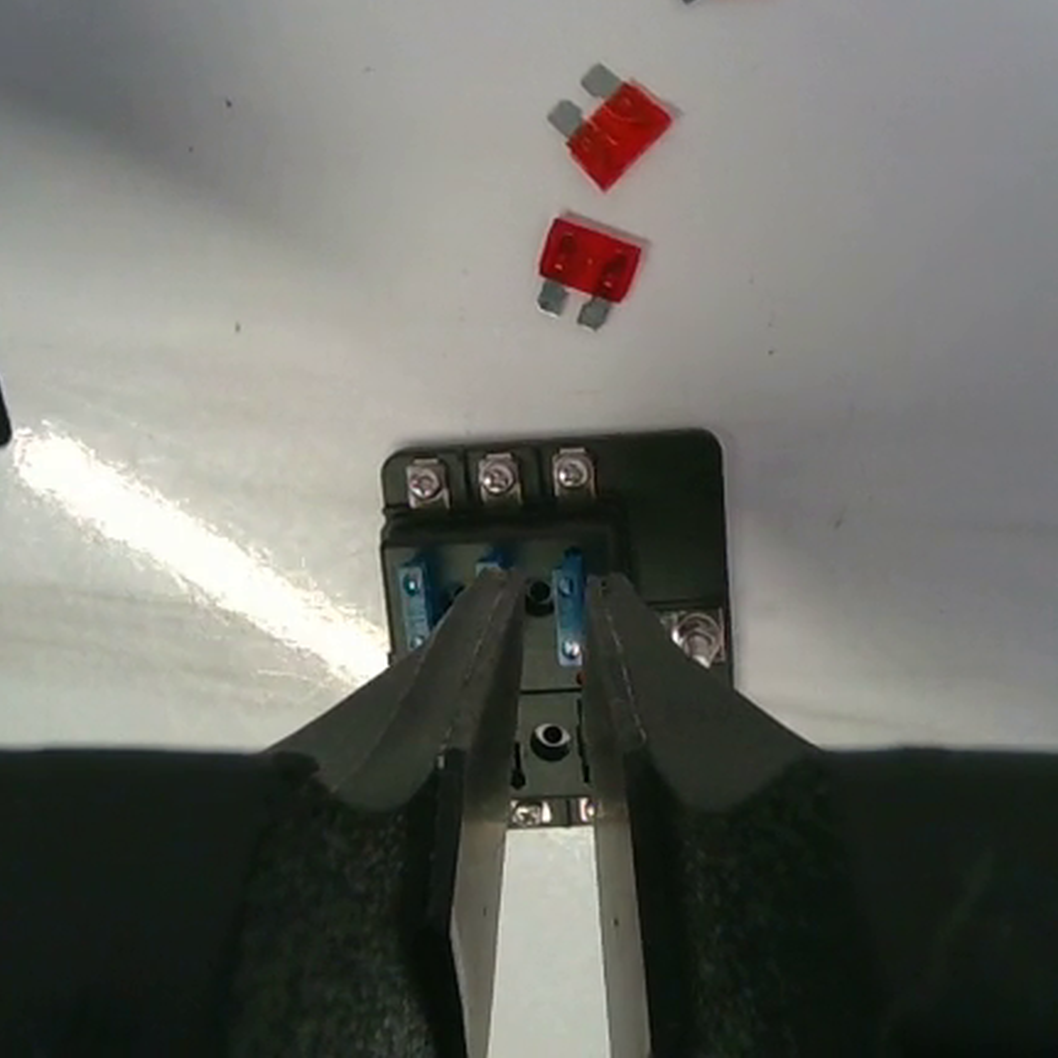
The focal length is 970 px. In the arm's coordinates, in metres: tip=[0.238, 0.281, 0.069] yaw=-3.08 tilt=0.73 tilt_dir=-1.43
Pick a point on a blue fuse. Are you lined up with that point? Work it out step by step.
Blue fuse: at (565, 578)
Where the gripper would land if it went straight down: (554, 540)
Error right in the image ≈ 0.003 m
Error up in the image ≈ -0.007 m
Image right, in the arm's axes = (cos(yaw), sin(yaw)) = (cos(-3.08), sin(-3.08)) = (-0.998, -0.062)
Image up, in the arm's axes = (-sin(yaw), cos(yaw)) = (0.062, -0.998)
Move = error right × image right + error up × image up = 0.003 × (-0.998, -0.062) + (-0.007) × (0.062, -0.998) = (-0.003, 0.007) m
Target = tip + move = (0.238, 0.281) + (-0.003, 0.007) = (0.235, 0.288) m
Distance to move = √((-0.003)² + 0.007²) = 0.008 m
Lined up (within 0.02 m)? 0.008 < 0.02, so yes
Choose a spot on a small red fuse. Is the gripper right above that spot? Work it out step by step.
Small red fuse: at (592, 261)
Where the gripper would land if it went straight down: (554, 540)
Error right in the image ≈ 0.007 m
Error up in the image ≈ 0.054 m
Image right, in the arm's axes = (cos(yaw), sin(yaw)) = (cos(-3.08), sin(-3.08)) = (-0.998, -0.062)
Image up, in the arm's axes = (-sin(yaw), cos(yaw)) = (0.062, -0.998)
Move = error right × image right + error up × image up = 0.007 × (-0.998, -0.062) + 0.054 × (0.062, -0.998) = (-0.004, -0.054) m
Target = tip + move = (0.238, 0.281) + (-0.004, -0.054) = (0.234, 0.227) m
Distance to move = √((-0.004)² + (-0.054)²) = 0.054 m
Lined up (within 0.02 m)? 0.054 ≥ 0.02, so no
